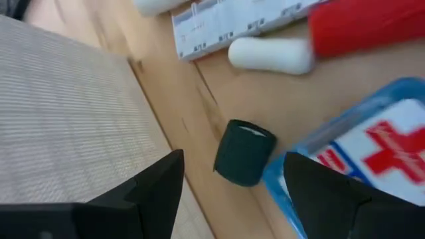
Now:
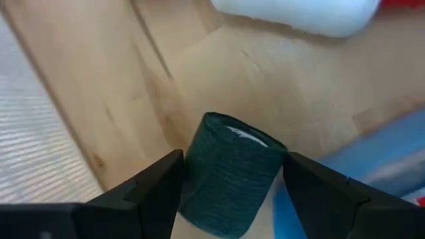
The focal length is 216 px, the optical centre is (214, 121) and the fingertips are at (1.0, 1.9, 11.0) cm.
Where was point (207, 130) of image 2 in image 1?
[230, 129]
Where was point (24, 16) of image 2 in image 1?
[145, 78]
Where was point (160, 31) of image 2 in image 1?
[210, 79]
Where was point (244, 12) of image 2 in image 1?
[248, 67]
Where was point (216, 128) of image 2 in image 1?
[235, 126]
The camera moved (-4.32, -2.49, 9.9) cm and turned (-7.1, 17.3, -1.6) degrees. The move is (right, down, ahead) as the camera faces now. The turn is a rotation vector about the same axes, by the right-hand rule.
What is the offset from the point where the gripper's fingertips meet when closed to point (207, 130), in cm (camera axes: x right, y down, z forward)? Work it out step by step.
In image 1: (230, 129)
Lens distortion: small
Corrected for the turn = (230, 129) rotated by (7.1, -17.3, 1.6) degrees = (164, 101)
Parallax in x = 164 - 207 = -43 px
Pixels from centre = 164 - 214 = -50 px
Depth = (focal length × move right - pixels from centre × move ahead) / parallax = (216 × (-4.32) - (-50) × 9.9) / (-43) = (-933.12 - (-495)) / (-43) = -438.12 / (-43) = 10.2 cm
Right of the camera = (x - centre x) × depth / focal length = (207 - 214) × 10.2 / 216 = -0.3 cm
Down from the camera = (y - centre y) × depth / focal length = (130 - 121) × 10.2 / 216 = 0.4 cm
Offset = (right, down, depth) - fingertips = (-0.3, 0.4, 10.2) - (1.0, 1.9, 11.0) = (-1.3, -1.5, -0.8) cm
Between the fingers? maybe
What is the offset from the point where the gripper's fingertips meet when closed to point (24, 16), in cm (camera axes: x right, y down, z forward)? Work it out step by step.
In image 1: (145, 78)
Lens distortion: small
Corrected for the turn = (145, 78) rotated by (7.1, -17.3, 1.6) degrees = (60, 36)
Parallax in x = 60 - 24 = 36 px
Pixels from centre = 60 - 214 = -154 px
Depth = (focal length × move right - pixels from centre × move ahead) / parallax = (216 × (-4.32) - (-154) × 9.9) / 36 = (-933.12 - (-1524.6)) / 36 = 591.48 / 36 = 16.4 cm
Right of the camera ≈ -14.6 cm
Down from the camera ≈ -8.0 cm
Offset = (right, down, depth) - fingertips = (-14.6, -8.0, 16.4) - (1.0, 1.9, 11.0) = (-15.6, -9.9, 5.4) cm
Between the fingers? no
